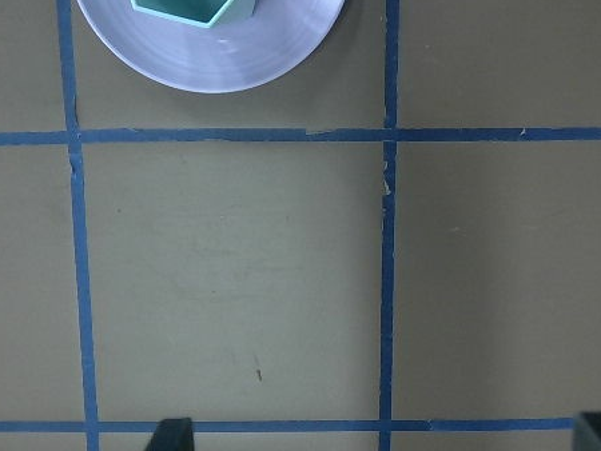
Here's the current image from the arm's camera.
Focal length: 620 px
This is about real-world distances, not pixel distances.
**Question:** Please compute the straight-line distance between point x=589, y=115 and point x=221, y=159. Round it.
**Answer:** Roughly 29 centimeters.

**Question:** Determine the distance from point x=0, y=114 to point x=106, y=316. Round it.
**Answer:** Roughly 18 centimeters.

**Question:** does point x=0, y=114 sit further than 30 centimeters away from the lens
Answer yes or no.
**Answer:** Yes.

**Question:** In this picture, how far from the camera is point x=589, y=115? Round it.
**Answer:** Roughly 46 centimeters.

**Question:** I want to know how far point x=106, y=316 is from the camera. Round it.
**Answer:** Roughly 51 centimeters.

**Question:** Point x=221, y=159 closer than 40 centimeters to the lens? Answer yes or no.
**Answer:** No.

